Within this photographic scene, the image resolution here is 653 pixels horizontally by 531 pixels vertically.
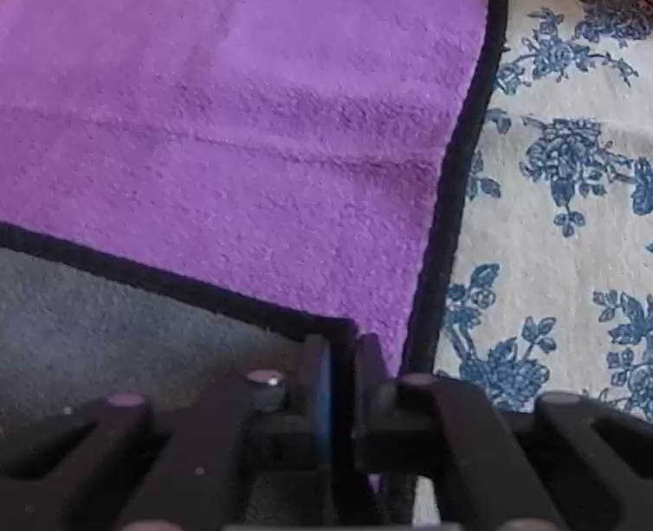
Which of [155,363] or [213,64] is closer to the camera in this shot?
[155,363]

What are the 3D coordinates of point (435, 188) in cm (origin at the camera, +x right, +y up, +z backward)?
(3.4, 2.4, -19.8)

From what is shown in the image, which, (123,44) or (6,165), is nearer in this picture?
(6,165)

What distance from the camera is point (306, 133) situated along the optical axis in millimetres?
220

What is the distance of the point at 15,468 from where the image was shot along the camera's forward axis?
7.0 centimetres

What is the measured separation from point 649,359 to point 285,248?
0.112 m

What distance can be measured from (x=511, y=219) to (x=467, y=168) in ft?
0.071

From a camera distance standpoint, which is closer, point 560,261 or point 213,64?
point 560,261

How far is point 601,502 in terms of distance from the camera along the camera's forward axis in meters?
0.065

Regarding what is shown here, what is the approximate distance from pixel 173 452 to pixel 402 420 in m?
0.036

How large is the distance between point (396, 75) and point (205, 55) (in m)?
0.080

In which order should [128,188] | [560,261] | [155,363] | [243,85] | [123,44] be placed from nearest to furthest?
[155,363]
[560,261]
[128,188]
[243,85]
[123,44]

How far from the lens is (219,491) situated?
6.7cm

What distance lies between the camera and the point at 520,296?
180 millimetres

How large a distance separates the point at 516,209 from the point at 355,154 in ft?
0.184

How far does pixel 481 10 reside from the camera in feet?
0.840

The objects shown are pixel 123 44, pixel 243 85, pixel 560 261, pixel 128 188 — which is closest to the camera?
pixel 560 261

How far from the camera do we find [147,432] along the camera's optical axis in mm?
84

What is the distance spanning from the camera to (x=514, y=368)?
0.168 m

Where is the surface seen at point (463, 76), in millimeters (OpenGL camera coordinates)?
(51, 70, -227)

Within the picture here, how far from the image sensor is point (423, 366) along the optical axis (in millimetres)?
168

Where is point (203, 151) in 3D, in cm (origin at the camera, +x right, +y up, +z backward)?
(-4.3, 4.0, -22.0)

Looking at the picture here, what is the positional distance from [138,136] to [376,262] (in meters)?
0.105
